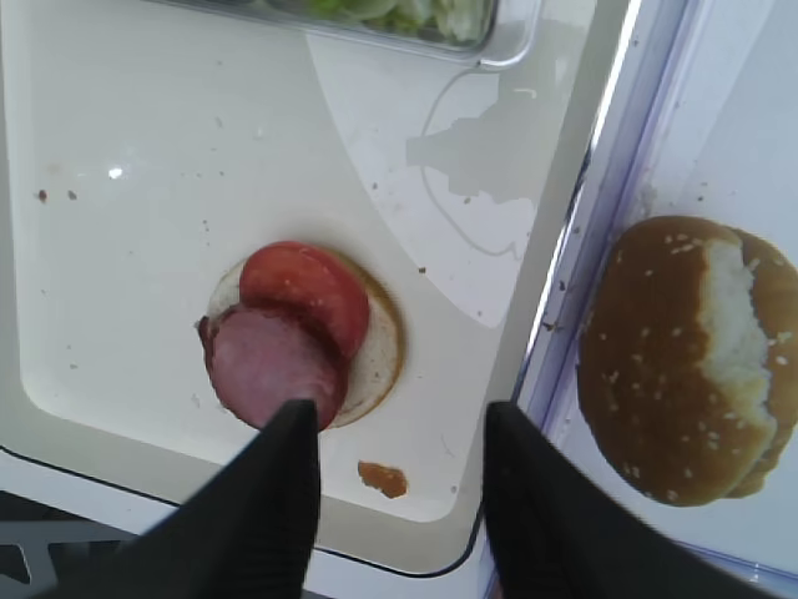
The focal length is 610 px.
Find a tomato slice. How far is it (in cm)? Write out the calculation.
Location: (294, 273)
Endpoints: (249, 258), (369, 321)
Size in the image = √((369 − 249)² + (321 − 258)²) = 136 px
Physical size ≈ 5.4 cm
Depth = focal length × physical size / size in the image = 610 × 5.4 / 136 = 24.2 cm
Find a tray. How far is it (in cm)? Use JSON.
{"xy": [167, 150], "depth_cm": 25.8}
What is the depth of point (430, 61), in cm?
22.5
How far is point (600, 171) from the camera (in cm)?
22.9
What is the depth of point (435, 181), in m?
0.24
